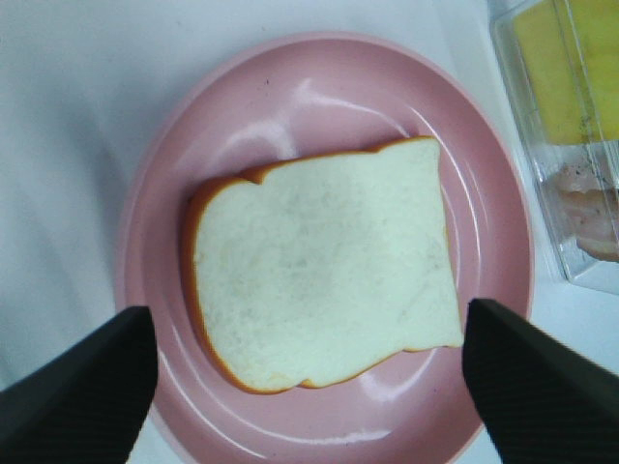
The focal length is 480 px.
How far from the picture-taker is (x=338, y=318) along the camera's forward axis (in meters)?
0.210

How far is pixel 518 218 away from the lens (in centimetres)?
25.6

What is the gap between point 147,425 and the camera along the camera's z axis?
0.203 m

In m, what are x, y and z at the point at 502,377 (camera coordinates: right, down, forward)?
(0.041, 0.035, 0.102)

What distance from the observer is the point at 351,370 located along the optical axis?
21.5cm

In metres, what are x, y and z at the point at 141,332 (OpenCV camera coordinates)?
(-0.038, 0.027, 0.109)

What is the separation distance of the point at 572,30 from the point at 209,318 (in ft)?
0.747

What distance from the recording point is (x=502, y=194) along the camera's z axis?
0.841ft

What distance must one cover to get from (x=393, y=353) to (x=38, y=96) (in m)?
0.186

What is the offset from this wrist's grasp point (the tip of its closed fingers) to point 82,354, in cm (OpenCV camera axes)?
(-4.3, -0.4, -2.9)

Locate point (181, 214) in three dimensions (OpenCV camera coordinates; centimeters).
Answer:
(-5.3, 0.1, 20.0)

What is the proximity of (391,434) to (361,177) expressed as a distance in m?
0.132

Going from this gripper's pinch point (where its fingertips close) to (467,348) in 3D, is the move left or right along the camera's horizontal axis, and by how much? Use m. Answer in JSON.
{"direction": "right", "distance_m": 0.040}

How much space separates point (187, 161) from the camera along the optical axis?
199 mm

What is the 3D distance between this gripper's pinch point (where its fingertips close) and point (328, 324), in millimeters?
89

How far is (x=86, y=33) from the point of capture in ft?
0.625

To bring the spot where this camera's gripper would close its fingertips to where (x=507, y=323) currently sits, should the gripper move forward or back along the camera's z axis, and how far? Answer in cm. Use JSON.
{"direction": "back", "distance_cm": 1.9}

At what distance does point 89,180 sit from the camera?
0.192 meters

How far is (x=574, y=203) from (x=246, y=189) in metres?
0.209

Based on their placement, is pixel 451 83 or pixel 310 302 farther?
pixel 451 83

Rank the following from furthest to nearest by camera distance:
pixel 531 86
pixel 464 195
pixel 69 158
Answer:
pixel 531 86 → pixel 464 195 → pixel 69 158

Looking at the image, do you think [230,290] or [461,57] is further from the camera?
[461,57]

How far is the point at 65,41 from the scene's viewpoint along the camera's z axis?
18.7cm

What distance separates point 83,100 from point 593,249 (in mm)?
287

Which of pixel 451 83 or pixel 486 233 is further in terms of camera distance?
pixel 486 233

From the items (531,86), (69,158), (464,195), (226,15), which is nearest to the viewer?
(69,158)

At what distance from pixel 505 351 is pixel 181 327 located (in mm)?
137
